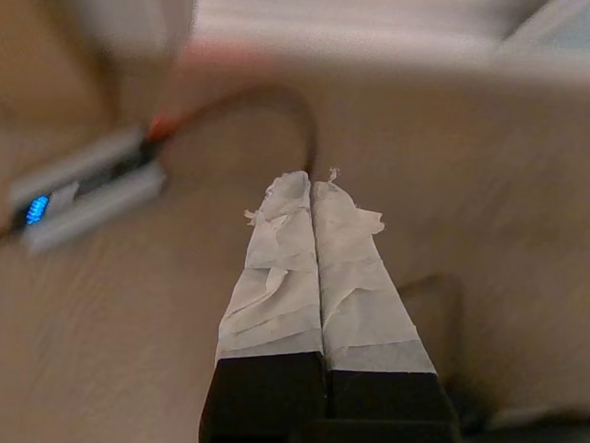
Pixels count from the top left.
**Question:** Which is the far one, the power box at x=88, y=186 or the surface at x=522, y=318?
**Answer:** The surface at x=522, y=318.

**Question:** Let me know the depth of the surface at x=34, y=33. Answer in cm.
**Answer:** 48.5 centimeters.

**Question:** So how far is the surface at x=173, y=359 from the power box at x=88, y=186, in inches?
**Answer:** 11.8 inches.

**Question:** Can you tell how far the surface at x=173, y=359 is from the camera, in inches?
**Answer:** 30.0 inches.

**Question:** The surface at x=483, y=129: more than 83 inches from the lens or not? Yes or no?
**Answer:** No.

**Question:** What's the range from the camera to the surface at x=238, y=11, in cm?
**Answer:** 78.2 centimeters.

